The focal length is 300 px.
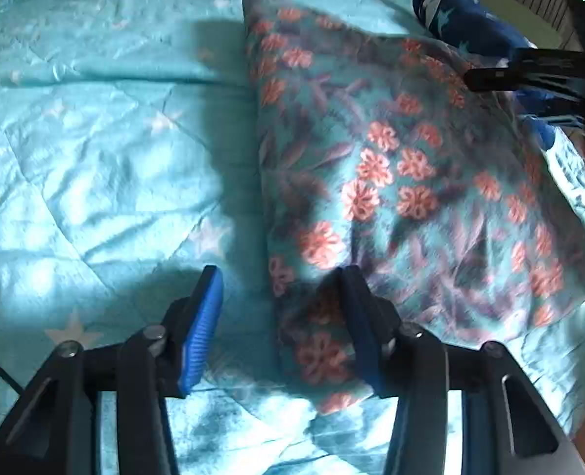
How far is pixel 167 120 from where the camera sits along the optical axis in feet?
0.54

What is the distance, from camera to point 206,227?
0.14m

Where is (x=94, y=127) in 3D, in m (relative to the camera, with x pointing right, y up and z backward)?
(-0.125, 0.066, -0.153)

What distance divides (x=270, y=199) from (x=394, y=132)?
0.244 ft

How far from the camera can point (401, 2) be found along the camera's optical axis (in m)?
0.48

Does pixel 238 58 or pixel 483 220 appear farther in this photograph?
pixel 238 58

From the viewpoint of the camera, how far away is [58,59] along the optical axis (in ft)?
0.60

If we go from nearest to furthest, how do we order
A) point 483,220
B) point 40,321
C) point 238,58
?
point 40,321
point 483,220
point 238,58

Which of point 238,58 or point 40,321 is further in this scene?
point 238,58

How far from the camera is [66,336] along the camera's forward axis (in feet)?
0.33

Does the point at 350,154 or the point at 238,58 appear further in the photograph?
the point at 238,58

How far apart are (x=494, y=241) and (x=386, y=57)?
0.478 ft

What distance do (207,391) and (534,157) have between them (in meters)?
0.24

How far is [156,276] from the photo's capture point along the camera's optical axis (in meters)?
0.12

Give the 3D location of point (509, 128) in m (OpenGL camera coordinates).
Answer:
(0.162, 0.074, -0.171)

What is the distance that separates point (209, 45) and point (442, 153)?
0.677 feet

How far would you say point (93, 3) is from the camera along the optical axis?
0.26 m

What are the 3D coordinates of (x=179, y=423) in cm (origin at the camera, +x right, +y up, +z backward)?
(-4.3, -7.6, -9.8)

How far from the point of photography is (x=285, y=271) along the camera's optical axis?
4.59 inches

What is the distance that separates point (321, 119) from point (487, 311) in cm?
12.1

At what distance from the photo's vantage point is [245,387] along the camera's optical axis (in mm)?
110

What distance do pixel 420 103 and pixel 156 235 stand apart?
169 mm

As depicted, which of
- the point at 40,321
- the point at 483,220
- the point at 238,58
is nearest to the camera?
the point at 40,321
